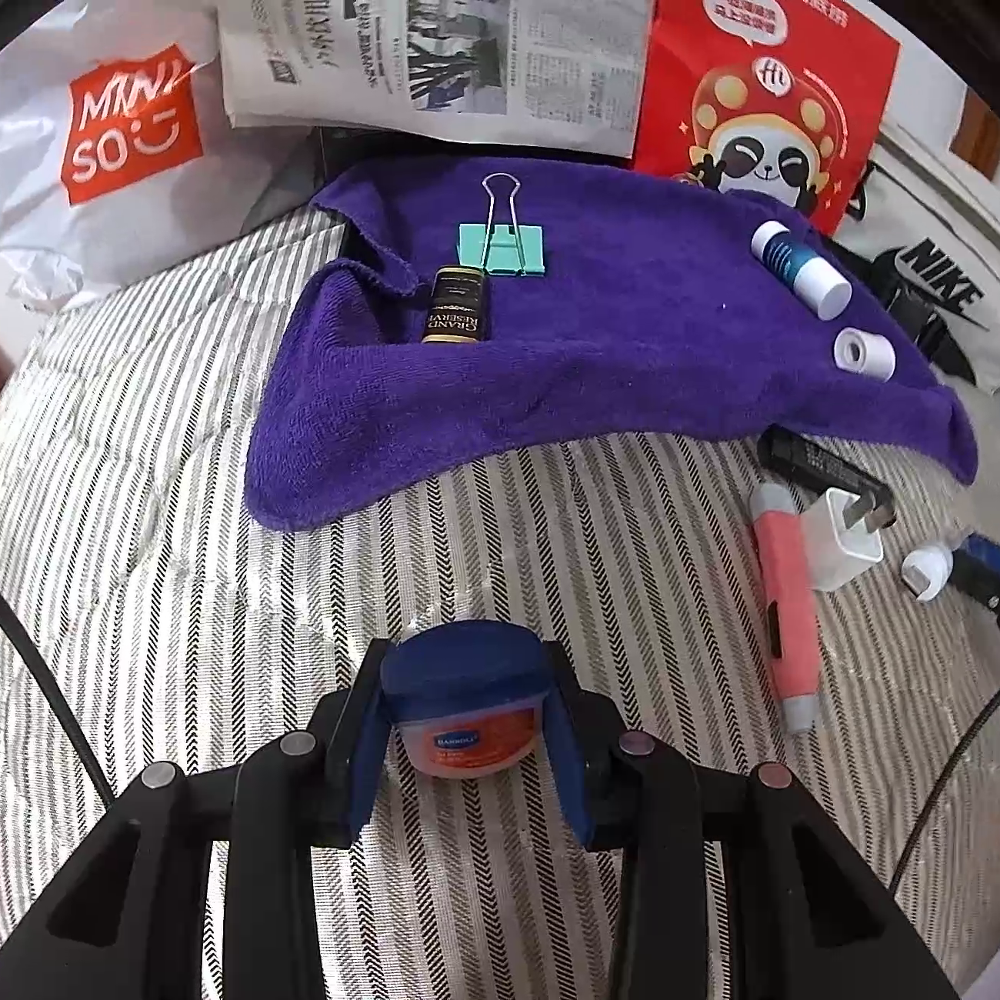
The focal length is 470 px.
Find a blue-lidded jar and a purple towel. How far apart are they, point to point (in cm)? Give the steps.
Blue-lidded jar: pixel (466, 689), depth ≈ 9.7 cm
Purple towel: pixel (655, 321), depth ≈ 19.4 cm
Gap in the image plane ≈ 16.1 cm
Depth gap = 19.4 − 9.7 = 9.7 cm
Total distance = √(gap in the image plane² + depth gap²) = √(16.1² + 9.7²) = 18.8 cm
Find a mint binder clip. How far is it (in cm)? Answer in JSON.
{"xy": [513, 248], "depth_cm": 19.9}
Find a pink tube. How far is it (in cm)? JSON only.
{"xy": [795, 658], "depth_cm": 11.5}
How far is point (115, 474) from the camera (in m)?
0.15
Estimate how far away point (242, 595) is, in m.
0.13
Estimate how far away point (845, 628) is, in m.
0.13
